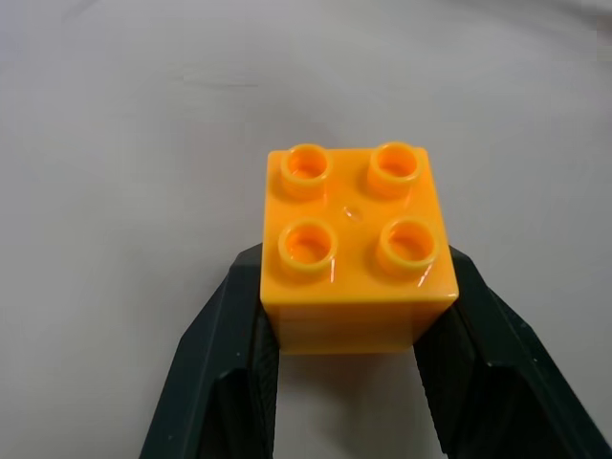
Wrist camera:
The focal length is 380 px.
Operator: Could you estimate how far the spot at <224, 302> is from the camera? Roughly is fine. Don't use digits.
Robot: sixty-eight millimetres
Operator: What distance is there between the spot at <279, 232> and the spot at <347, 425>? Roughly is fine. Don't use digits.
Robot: forty-seven millimetres
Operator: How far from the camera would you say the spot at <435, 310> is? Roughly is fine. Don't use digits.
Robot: sixty-eight millimetres
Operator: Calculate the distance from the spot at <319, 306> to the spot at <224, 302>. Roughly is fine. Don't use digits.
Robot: seventeen millimetres
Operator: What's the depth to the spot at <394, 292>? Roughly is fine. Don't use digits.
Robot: sixty-four millimetres
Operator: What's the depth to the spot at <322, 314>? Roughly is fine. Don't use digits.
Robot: sixty-eight millimetres
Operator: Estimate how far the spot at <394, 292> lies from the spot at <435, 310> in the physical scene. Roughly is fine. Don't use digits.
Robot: ten millimetres
